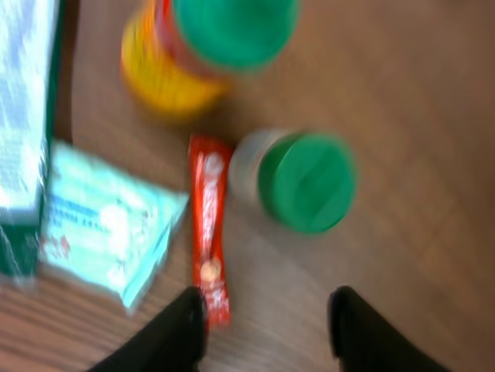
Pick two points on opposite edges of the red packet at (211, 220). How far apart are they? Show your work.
Physical size ≈ 15.5 cm
Edges: (211, 138), (211, 326)
Apparent size = 326 − 138 = 188 px
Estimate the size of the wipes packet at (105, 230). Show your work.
Physical size ≈ 8.1 cm
Edges: (46, 206), (164, 254)
Apparent size = √((164 − 46)² + (254 − 206)²) = 127 px
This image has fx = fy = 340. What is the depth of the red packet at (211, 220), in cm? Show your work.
Depth = focal length × physical size ÷ apparent size = 340 × 15.5 ÷ 188 = 28.0 cm
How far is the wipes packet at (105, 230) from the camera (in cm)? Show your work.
Depth = focal length × physical size ÷ apparent size = 340 × 8.1 ÷ 127 = 21.7 cm
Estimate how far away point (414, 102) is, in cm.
36.7
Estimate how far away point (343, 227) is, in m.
0.34
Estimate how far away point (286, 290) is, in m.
0.32
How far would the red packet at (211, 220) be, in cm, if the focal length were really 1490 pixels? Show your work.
Depth = focal length × physical size ÷ apparent size = 1490 × 15.5 ÷ 188 = 122.8 cm
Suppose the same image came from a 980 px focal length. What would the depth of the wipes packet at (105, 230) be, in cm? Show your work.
Depth = focal length × physical size ÷ apparent size = 980 × 8.1 ÷ 127 = 62.5 cm
